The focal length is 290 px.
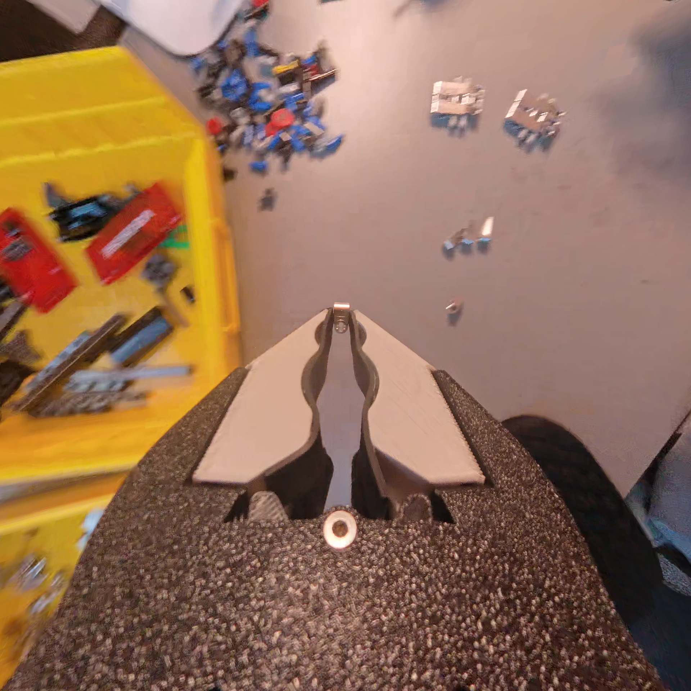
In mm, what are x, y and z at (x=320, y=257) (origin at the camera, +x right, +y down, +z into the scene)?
(-22, -76, 250)

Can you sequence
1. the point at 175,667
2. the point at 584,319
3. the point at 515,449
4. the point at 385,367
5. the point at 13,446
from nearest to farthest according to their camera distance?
1. the point at 175,667
2. the point at 515,449
3. the point at 385,367
4. the point at 13,446
5. the point at 584,319

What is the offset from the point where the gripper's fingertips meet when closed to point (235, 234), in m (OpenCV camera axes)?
(-0.096, -0.083, 0.100)

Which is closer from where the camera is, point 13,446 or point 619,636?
point 619,636

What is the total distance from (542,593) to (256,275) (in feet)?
0.83

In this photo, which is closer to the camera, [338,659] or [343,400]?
[338,659]

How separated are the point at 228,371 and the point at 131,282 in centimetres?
13.2

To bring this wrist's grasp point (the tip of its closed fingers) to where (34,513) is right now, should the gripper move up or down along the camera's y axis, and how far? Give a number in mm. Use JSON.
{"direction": "down", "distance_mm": 103}

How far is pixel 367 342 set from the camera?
0.364ft

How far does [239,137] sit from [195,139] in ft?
0.19

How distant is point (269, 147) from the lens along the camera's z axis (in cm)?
24.8

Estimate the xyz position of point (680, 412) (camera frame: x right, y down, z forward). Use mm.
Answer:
(274, 55, 237)

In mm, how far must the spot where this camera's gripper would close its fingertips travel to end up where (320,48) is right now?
254

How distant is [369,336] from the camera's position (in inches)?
4.51

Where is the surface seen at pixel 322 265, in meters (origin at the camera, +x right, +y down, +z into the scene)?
(-0.020, -0.069, 0.250)

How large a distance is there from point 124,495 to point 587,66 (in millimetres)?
401

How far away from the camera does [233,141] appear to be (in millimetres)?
250

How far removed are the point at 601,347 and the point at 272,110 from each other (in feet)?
1.12

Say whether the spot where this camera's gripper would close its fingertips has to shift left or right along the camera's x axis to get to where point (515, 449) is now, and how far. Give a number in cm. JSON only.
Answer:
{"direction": "right", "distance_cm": 4.2}

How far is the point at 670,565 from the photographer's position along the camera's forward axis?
0.920 feet

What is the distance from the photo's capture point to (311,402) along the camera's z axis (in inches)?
3.39

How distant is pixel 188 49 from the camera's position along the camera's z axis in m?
0.25

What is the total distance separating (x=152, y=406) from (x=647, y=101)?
1.587 feet

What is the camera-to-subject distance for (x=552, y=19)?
0.785 feet

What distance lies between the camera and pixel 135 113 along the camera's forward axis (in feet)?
0.59

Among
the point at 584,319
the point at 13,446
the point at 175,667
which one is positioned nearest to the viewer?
the point at 175,667
